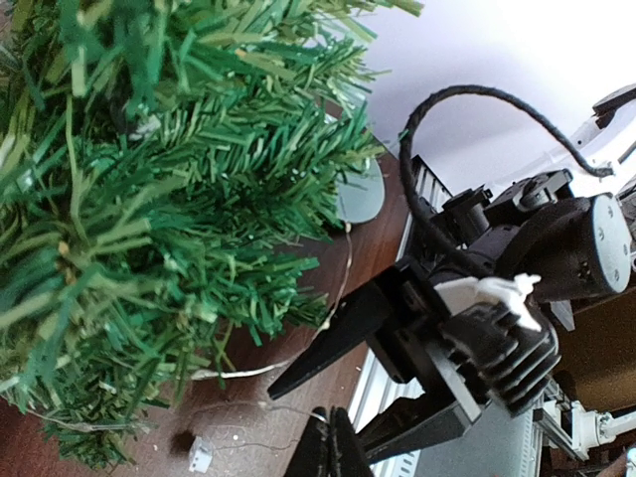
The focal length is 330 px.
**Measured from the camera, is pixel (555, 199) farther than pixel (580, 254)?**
yep

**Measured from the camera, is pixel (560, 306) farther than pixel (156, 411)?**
yep

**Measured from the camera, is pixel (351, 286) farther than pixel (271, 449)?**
yep

